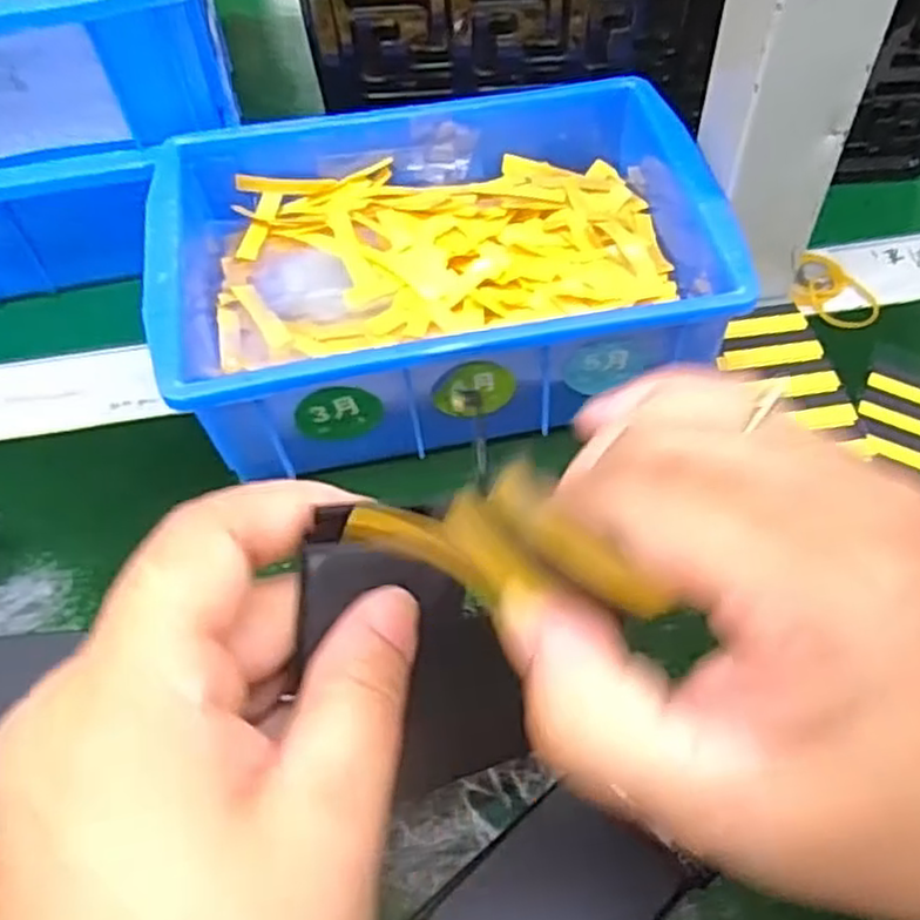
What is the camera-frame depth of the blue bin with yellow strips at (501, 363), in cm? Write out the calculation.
Opposite edges: (142, 322), (738, 217)
Actual size across the view ≈ 23.4 cm
Apparent size = √((738 - 142)² + (322 - 217)²) = 605 px
Focal length ≈ 830 px
Distance = focal length × actual size / apparent size = 830 × 23.4 / 605 = 32.1 cm
